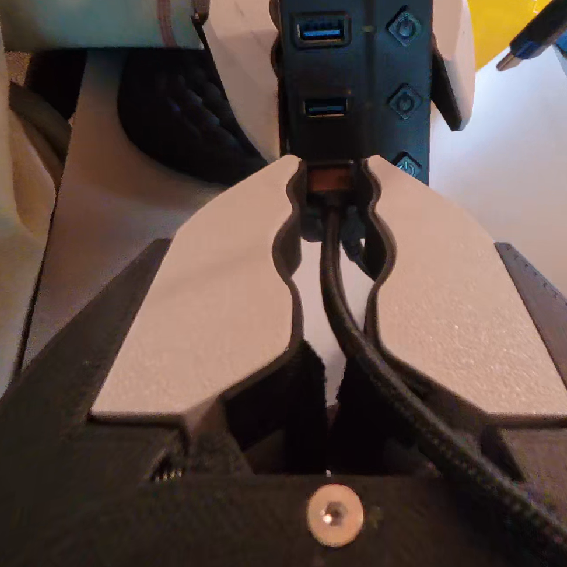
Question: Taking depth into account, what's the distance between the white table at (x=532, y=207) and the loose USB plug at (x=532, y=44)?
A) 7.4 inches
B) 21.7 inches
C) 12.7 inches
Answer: C

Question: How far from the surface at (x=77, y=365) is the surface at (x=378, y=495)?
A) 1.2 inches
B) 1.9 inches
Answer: B

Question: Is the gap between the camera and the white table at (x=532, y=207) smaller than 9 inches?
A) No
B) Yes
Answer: A

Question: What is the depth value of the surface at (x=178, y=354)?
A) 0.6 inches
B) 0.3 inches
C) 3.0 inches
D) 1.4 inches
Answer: C

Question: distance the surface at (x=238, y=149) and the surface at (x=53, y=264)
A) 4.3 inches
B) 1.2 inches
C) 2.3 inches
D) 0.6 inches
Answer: A

